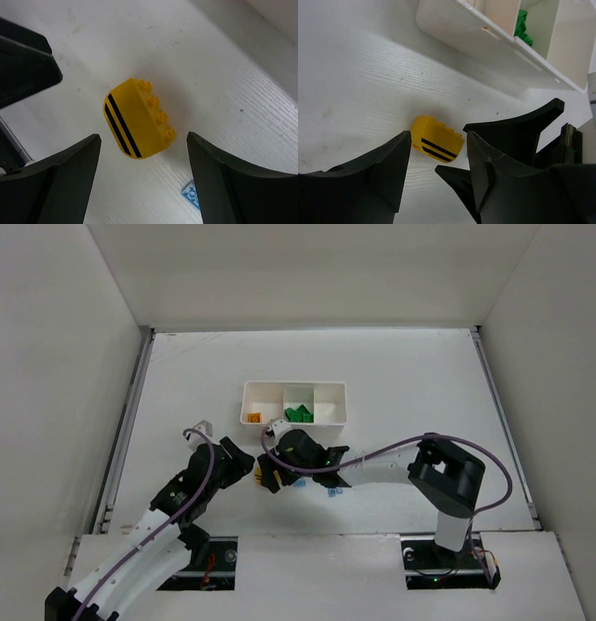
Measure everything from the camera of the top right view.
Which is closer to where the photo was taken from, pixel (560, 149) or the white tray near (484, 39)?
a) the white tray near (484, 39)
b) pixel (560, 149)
b
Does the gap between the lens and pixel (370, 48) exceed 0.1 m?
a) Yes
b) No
a
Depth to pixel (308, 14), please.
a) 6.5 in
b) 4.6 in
a
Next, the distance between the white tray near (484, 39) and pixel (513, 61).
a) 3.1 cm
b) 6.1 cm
b
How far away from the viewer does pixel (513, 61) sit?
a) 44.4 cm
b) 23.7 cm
b
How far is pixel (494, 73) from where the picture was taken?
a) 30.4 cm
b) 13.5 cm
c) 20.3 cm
a
